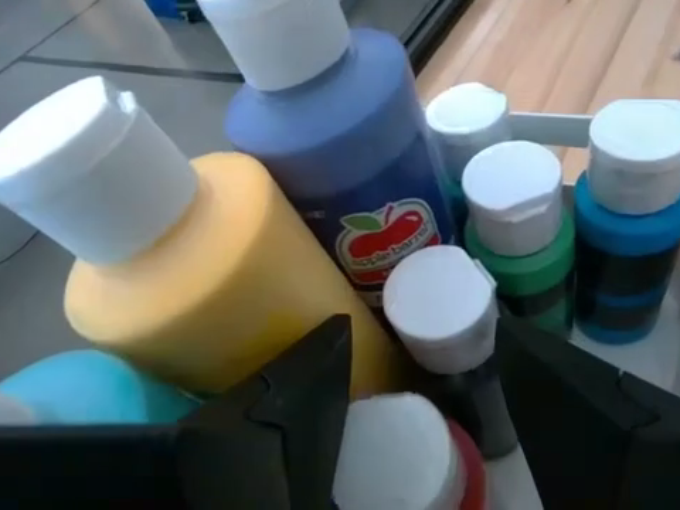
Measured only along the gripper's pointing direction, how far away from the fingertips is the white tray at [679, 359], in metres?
0.058 m.

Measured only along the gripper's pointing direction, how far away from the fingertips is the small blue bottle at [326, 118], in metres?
0.009 m.

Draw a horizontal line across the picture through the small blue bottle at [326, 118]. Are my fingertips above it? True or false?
False.

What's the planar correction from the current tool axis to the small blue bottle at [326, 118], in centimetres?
2.3 cm to the left, then 5.0 cm up.

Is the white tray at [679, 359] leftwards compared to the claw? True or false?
False.

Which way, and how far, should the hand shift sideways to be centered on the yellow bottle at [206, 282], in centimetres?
4.1 cm to the left.

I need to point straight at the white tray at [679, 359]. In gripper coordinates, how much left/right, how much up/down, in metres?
0.105 m to the right, then 0.042 m down.

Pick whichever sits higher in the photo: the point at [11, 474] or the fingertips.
The fingertips.

